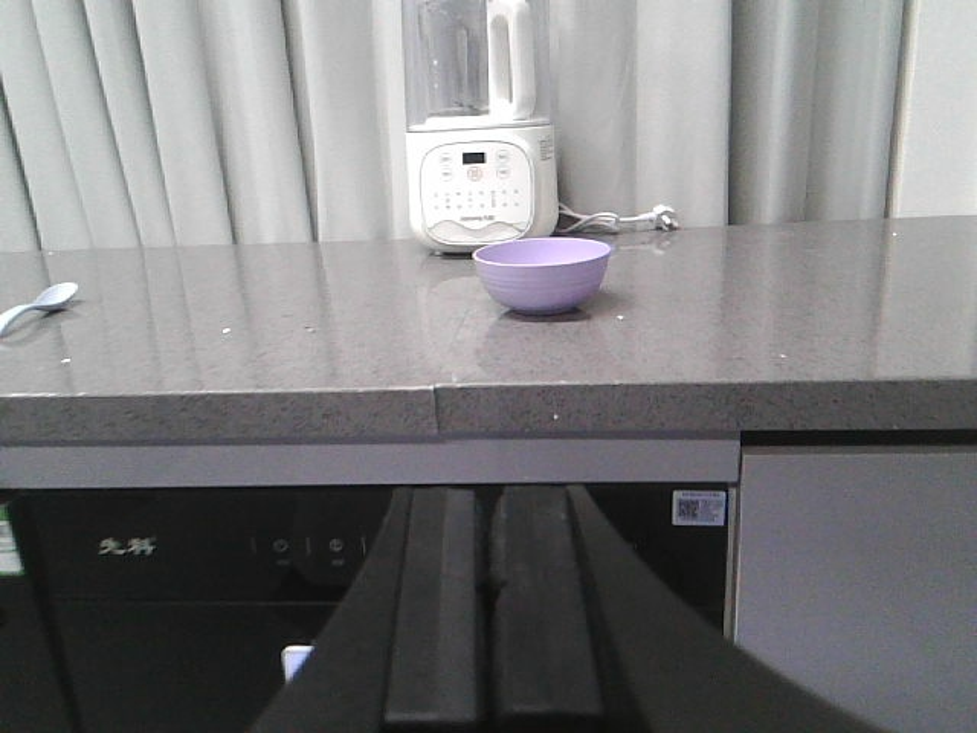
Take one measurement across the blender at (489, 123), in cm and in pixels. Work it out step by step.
Physical size ≈ 18.5 cm
Endpoints: (406, 129), (548, 120)
Size in the image = √((548 − 406)² + (129 − 120)²) = 142 px
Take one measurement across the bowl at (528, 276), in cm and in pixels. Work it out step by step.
Physical size ≈ 11.8 cm
Endpoints: (478, 276), (603, 276)
Size in the image = 603 − 478 = 125 px
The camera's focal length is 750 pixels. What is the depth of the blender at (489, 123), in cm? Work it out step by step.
Distance = focal length × physical size / size in the image = 750 × 18.5 / 142 = 97.7 cm
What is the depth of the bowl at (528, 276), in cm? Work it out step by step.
Distance = focal length × physical size / size in the image = 750 × 11.8 / 125 = 70.8 cm
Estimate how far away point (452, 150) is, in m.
0.957
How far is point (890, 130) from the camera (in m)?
1.090
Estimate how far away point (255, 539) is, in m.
0.642
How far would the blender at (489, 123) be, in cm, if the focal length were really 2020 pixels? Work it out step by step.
Distance = focal length × physical size / size in the image = 2020 × 18.5 / 142 = 263.2 cm
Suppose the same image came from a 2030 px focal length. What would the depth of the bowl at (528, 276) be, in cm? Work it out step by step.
Distance = focal length × physical size / size in the image = 2030 × 11.8 / 125 = 191.6 cm
